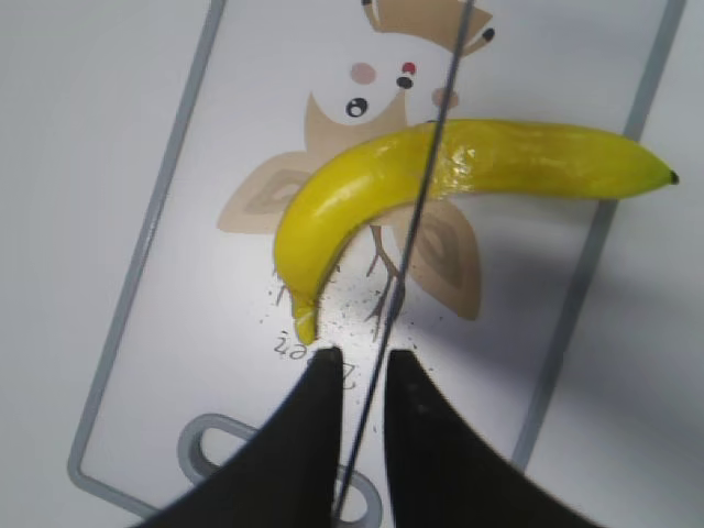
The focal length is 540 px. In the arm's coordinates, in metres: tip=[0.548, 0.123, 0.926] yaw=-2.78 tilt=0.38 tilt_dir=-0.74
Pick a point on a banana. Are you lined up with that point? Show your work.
Banana: pixel (461, 169)
Where the gripper would land: (413, 307)
Offset right in the image ≈ 0.021 m
Offset up in the image ≈ 0.065 m
Image right, in the arm's axes = (cos(yaw), sin(yaw)) = (cos(-2.78), sin(-2.78)) = (-0.935, -0.354)
Image up, in the arm's axes = (-sin(yaw), cos(yaw)) = (0.354, -0.935)
Move = offset right * image right + offset up * image up = 0.021 * (-0.935, -0.354) + 0.065 * (0.354, -0.935) = (0.003, -0.068) m
Target = tip + move = (0.548, 0.123) + (0.003, -0.068) = (0.551, 0.055) m
Length of the move = sqrt(0.003^2 + (-0.068)^2) = 0.068 m
Lined up (within 0.02 m)? 0.068 >= 0.02, so no
